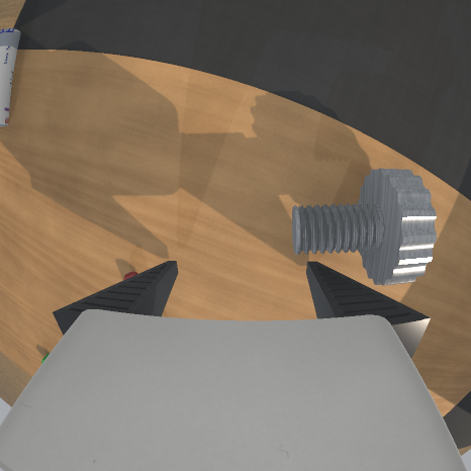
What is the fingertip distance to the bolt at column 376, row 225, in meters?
0.068
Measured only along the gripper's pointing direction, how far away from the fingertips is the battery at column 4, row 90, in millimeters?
6
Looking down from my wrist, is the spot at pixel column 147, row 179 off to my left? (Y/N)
Y
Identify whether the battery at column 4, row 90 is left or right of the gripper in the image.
left
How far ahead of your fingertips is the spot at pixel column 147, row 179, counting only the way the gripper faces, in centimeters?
0.9
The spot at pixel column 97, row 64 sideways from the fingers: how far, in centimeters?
left 7.9
